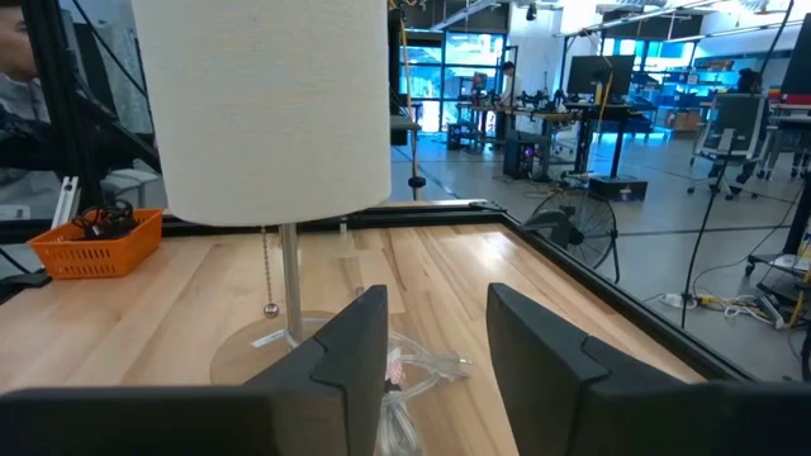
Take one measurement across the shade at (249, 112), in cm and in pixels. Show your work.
True span: about 13.6 cm
Edge pixels: (153, 112), (388, 112)
Apparent span = 388 - 153 = 235 px
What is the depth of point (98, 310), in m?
0.471
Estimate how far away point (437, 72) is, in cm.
515.4
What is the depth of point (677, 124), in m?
4.764
